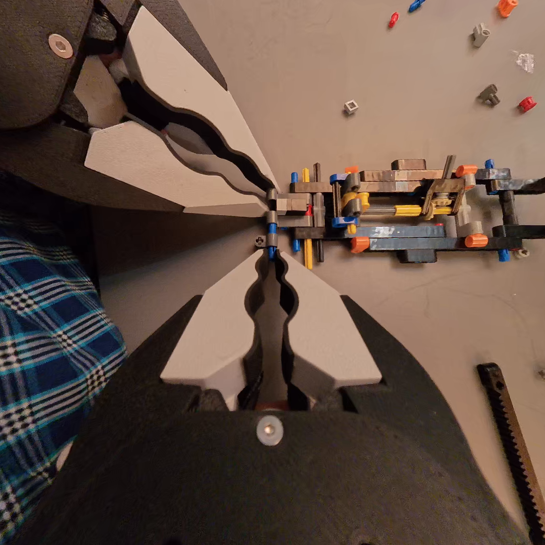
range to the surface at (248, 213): 5.6 inches
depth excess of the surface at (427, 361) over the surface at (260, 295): 1.6 inches
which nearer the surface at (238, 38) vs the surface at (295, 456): the surface at (295, 456)
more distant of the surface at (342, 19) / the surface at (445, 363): the surface at (342, 19)
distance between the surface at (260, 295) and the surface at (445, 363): 5.2 inches
